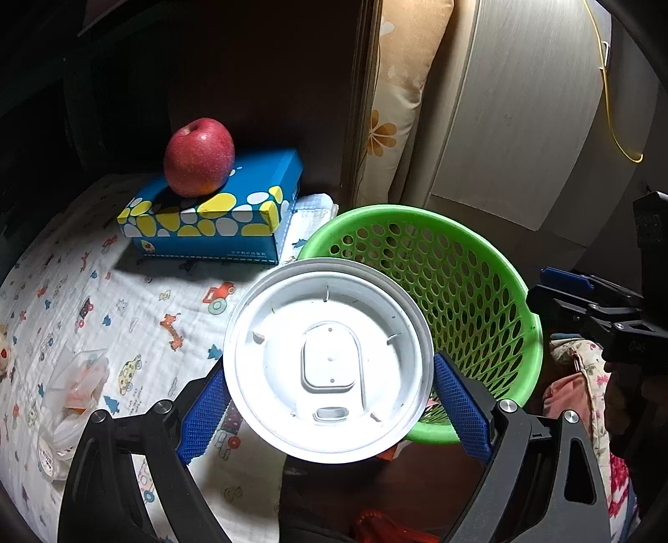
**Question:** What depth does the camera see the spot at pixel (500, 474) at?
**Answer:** Approximately 41mm

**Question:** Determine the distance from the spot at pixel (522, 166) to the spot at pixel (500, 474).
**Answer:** Approximately 665mm

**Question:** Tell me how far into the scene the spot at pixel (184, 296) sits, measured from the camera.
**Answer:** Approximately 269mm

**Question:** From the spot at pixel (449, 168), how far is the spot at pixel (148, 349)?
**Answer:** Approximately 660mm

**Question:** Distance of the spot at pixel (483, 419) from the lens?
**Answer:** Approximately 65mm

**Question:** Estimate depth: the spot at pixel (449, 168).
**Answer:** Approximately 520mm

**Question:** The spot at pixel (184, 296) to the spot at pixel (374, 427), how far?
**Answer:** Approximately 265mm

